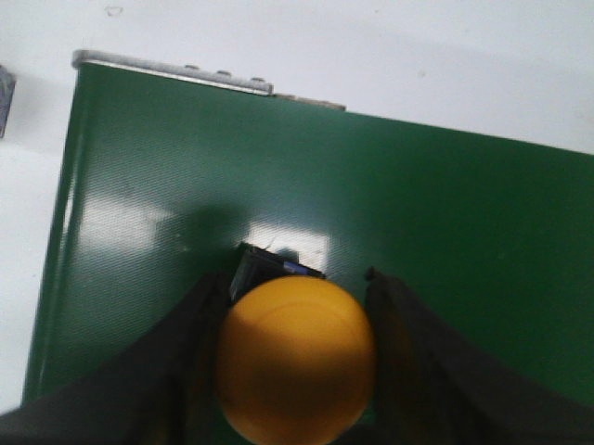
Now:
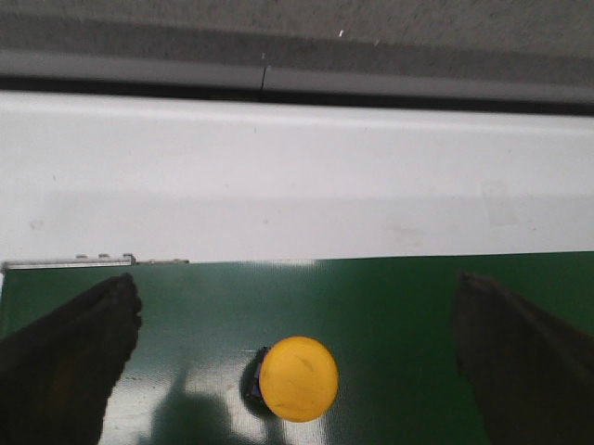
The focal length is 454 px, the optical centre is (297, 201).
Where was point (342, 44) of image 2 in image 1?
out of view
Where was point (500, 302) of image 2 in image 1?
on the gripper
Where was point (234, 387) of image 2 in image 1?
hidden
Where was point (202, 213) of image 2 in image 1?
[339, 41]
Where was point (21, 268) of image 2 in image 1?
[107, 66]
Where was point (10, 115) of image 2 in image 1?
out of view
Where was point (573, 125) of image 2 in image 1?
out of view
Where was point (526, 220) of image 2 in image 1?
out of view
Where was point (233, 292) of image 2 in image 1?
[401, 167]
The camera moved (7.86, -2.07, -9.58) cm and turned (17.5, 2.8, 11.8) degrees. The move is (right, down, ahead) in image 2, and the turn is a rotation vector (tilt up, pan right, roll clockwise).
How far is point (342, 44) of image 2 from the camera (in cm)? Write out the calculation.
In image 1: out of view, so can't triangulate
Depth by eye ≈ 35.7 cm
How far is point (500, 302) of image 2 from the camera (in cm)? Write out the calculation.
In image 1: it moves with the camera, so can't triangulate
Depth by eye ≈ 8.6 cm
